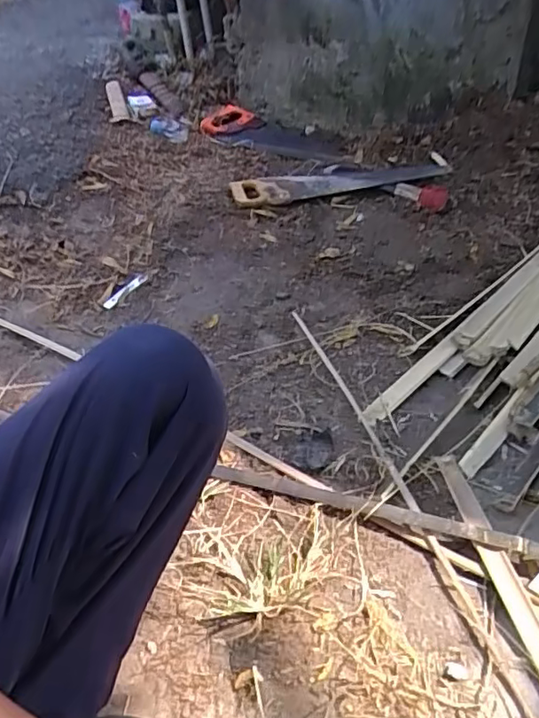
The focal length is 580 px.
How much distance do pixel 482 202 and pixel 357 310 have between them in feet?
1.554

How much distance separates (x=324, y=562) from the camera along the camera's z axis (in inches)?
26.64

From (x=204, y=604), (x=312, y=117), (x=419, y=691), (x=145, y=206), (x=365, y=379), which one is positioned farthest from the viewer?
(x=312, y=117)

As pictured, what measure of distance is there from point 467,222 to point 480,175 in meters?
0.151

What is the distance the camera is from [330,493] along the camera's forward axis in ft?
2.482

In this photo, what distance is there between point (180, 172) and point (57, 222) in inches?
14.55

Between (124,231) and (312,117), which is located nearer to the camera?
(124,231)

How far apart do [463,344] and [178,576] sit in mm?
590

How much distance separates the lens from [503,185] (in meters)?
1.322

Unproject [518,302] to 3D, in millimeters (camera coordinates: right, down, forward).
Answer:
(439, -99, 1016)

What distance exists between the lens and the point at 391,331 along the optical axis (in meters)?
1.040

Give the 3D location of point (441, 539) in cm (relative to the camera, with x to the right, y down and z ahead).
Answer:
(21.4, 22.4, 71.3)

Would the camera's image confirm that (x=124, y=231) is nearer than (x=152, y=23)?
Yes

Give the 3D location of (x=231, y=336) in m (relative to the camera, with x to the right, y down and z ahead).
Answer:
(-0.069, -0.042, 1.058)

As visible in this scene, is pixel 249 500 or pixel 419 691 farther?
pixel 249 500

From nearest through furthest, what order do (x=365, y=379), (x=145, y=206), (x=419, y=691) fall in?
(x=419, y=691), (x=365, y=379), (x=145, y=206)

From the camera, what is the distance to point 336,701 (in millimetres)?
585

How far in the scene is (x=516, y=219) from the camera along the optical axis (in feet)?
4.088

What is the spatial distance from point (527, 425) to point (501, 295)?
0.309 m

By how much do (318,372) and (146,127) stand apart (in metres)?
1.099

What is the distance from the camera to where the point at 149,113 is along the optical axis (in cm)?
175.5

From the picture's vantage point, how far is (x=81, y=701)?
51.9 cm

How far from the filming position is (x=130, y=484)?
41.9 cm
